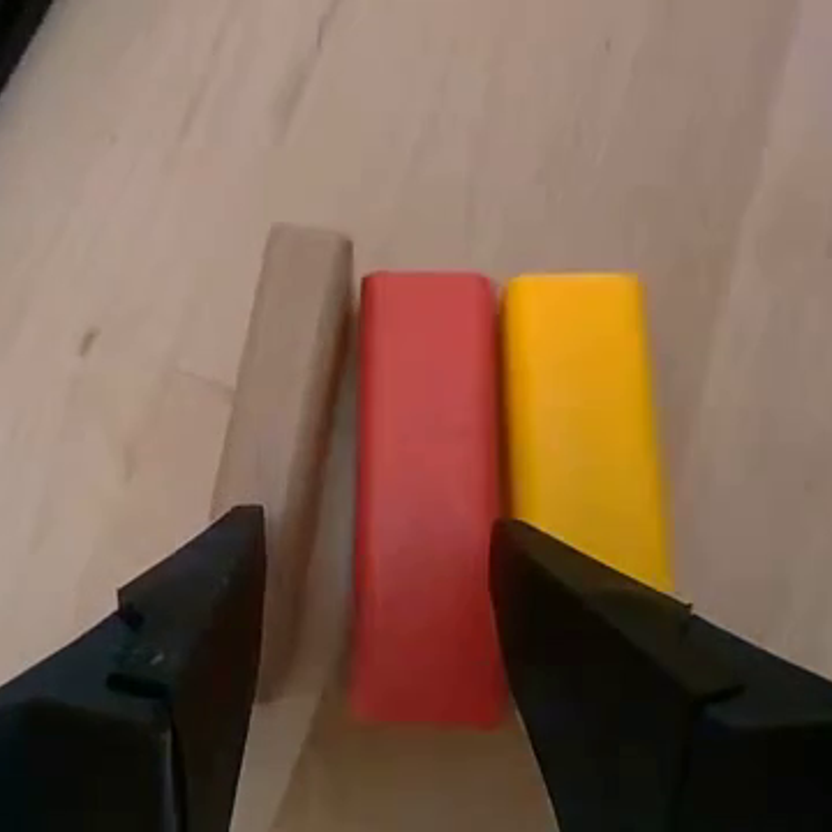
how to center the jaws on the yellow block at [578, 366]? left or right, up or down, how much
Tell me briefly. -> Slide 3.0cm to the right and 2.3cm up.
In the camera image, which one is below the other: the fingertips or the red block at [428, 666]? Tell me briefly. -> In the camera image, the red block at [428, 666] is below the fingertips.
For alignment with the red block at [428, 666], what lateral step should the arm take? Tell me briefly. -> 0.4cm to the right to line up with the red block at [428, 666].
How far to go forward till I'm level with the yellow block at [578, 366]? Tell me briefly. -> 2.1cm more.
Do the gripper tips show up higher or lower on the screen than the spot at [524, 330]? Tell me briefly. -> The gripper tips are lower in the shot.
